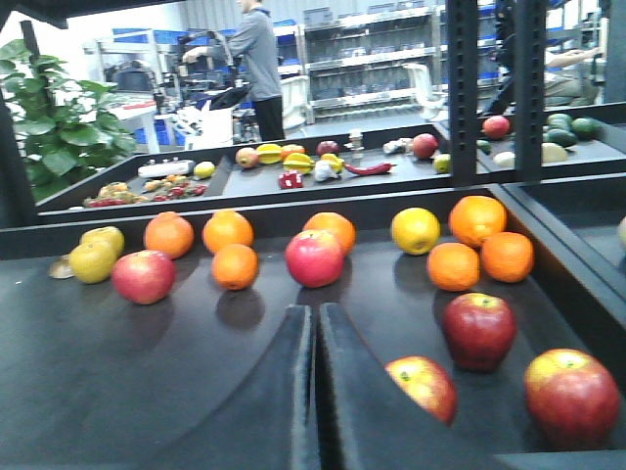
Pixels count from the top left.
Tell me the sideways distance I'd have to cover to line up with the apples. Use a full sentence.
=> The TCP must translate sideways to align with the apples, by 18 cm to the right.
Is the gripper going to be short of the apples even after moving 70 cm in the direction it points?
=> no
